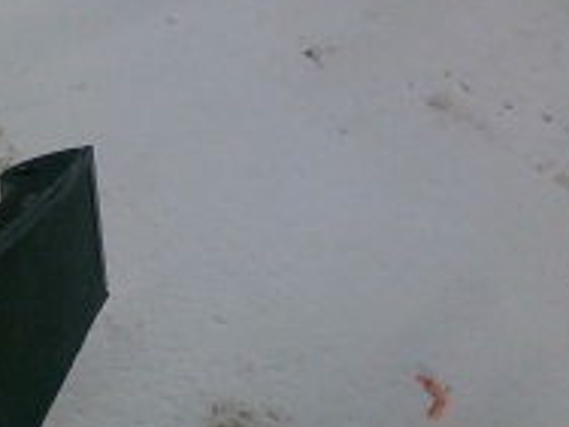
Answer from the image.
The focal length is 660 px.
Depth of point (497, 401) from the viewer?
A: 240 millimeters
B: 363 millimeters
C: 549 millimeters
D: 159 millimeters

D

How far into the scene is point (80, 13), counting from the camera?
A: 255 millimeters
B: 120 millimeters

A

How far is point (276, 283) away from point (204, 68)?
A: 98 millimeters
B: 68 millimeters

A

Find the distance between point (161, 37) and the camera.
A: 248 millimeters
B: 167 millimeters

A

